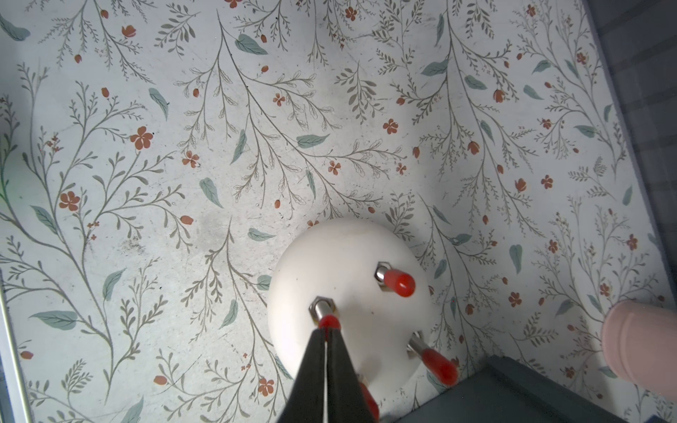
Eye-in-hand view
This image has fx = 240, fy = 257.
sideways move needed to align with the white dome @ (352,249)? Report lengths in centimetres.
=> right by 1.4 centimetres
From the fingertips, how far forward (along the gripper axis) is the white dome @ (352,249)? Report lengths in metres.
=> 0.060 metres
